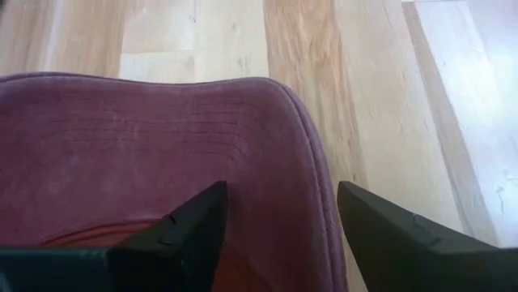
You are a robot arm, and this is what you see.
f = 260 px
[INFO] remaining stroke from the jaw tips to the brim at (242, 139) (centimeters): 2.1
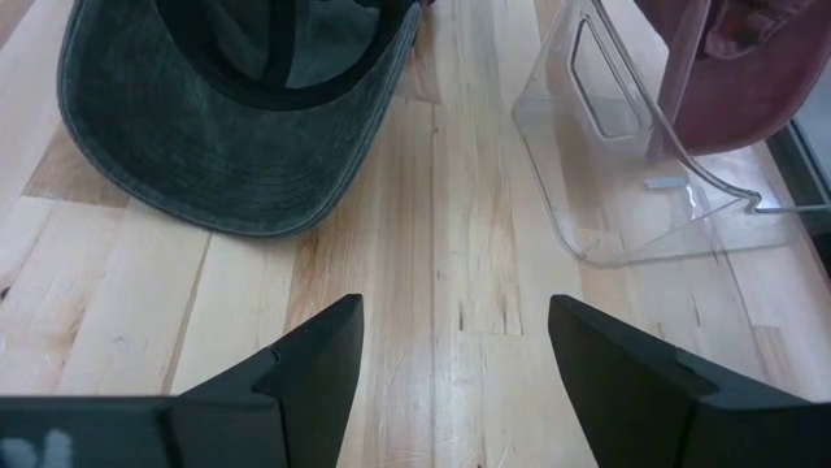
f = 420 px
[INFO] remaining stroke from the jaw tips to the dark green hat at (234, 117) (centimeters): 14.3
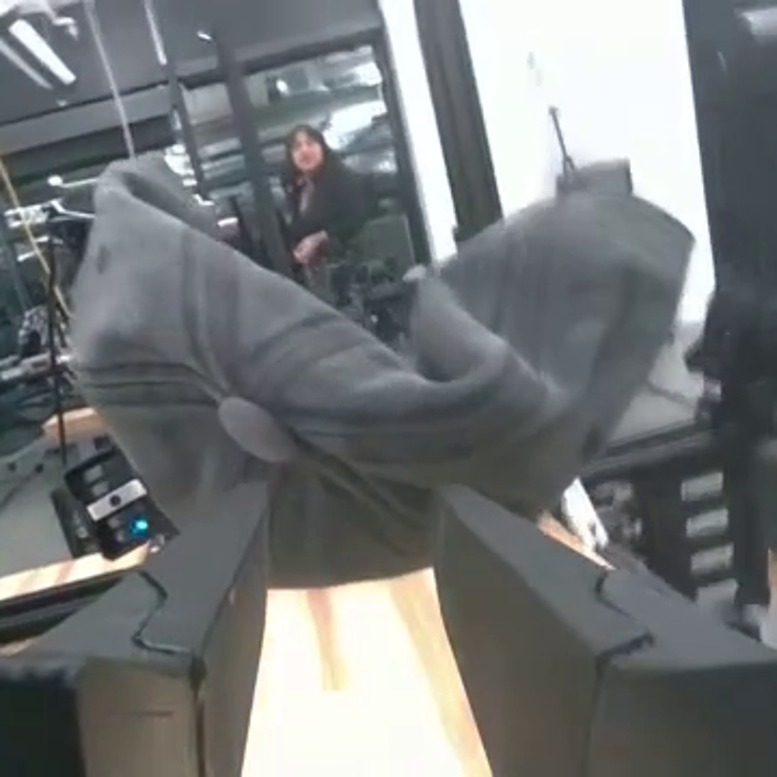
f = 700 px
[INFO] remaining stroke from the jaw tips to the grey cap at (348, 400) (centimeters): 4.2
